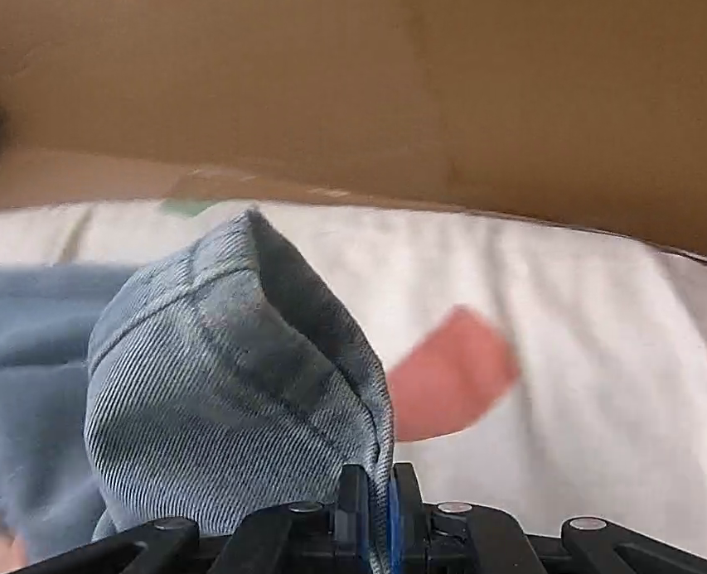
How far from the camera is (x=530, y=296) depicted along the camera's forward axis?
1.017 ft

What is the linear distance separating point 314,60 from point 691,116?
222 mm

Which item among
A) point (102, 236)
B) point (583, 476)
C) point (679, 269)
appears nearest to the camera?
point (583, 476)

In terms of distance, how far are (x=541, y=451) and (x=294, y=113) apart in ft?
0.887

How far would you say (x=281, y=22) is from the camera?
36.2 centimetres

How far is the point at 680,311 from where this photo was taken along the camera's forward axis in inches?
10.91

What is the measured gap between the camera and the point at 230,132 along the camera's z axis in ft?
1.491

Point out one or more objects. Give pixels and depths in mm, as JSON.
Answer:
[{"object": "cardboard wall", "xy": [428, 45], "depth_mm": 320}]

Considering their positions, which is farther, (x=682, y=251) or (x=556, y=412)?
(x=682, y=251)

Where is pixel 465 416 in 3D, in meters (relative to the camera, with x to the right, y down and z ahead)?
(0.051, 0.058, 0.275)

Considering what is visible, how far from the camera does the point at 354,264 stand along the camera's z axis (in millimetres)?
354

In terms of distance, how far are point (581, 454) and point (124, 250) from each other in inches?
12.44

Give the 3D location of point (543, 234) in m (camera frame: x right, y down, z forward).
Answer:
(0.104, -0.030, 0.333)

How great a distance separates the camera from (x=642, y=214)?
319 mm

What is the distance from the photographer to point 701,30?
0.232 meters

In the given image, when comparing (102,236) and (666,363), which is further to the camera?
(102,236)

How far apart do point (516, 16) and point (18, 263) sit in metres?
0.381

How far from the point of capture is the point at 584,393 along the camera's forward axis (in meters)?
0.267
